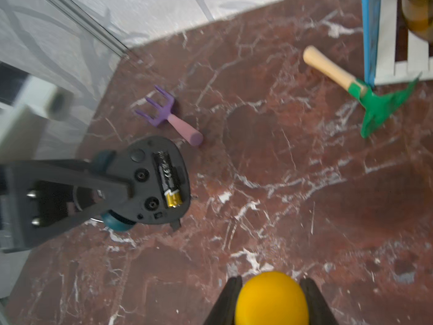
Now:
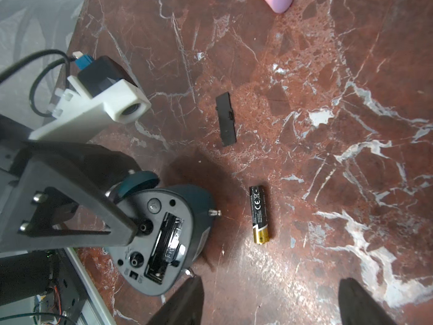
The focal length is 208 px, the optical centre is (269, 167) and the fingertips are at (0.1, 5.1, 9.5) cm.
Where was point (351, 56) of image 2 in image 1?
[234, 161]
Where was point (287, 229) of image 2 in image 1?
[216, 274]
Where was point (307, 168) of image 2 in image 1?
[222, 229]
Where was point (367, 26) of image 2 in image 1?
[239, 144]
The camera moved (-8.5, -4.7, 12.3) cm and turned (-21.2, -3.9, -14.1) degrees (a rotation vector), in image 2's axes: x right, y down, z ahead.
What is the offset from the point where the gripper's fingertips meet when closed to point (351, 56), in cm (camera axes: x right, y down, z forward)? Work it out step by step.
In image 1: (234, 161)
Lens distortion: small
Corrected for the turn = (234, 161) rotated by (21.2, 3.9, 14.1) degrees = (259, 73)
Parallax in x = 259 - 351 = -92 px
Pixels from centre = 259 - 269 = -10 px
Depth = (focal length · move right - pixels from centre · move ahead) / parallax = (208 · (-8.5) - (-10) · 12.3) / (-92) = (-1768 - (-123)) / (-92) = -1645 / (-92) = 17.9 cm
Right of the camera ≈ 7.1 cm
Down from the camera ≈ -8.9 cm
From the fingertips = (right, down, depth) - fingertips = (7.1, -8.9, 17.9) - (0.1, 5.1, 9.5) = (7.0, -14.0, 8.4) cm
Between the fingers? no
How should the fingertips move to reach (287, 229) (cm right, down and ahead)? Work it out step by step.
In image 1: (216, 274)
Lens distortion: small
Corrected for the turn = (216, 274) rotated by (21.2, 3.9, 14.1) degrees = (222, 176)
Parallax in x = 222 - 287 = -65 px
Pixels from centre = 222 - 269 = -47 px
Depth = (focal length · move right - pixels from centre · move ahead) / parallax = (208 · (-8.5) - (-47) · 12.3) / (-65) = (-1768 - (-578.1)) / (-65) = -1189.9 / (-65) = 18.3 cm
Right of the camera ≈ 1.6 cm
Down from the camera ≈ 5.1 cm
From the fingertips = (right, down, depth) - fingertips = (1.6, 5.1, 18.3) - (0.1, 5.1, 9.5) = (1.5, 0.0, 8.8) cm
Between the fingers? no
